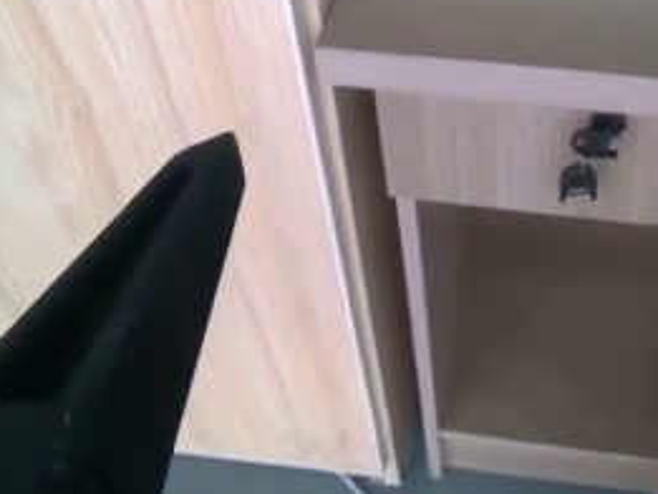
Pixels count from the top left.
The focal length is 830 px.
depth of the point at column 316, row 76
Maybe 0.506 m.
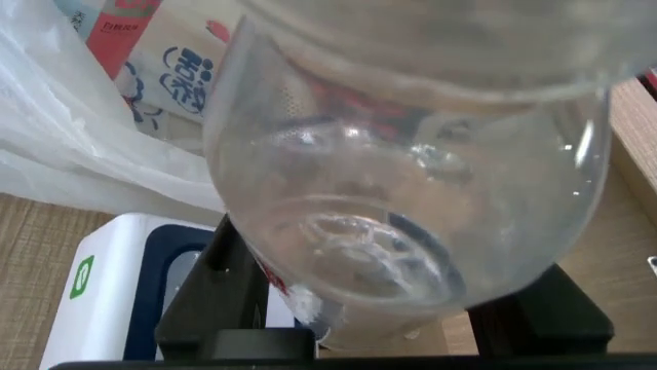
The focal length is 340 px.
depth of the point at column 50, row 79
Maybe 0.122 m.
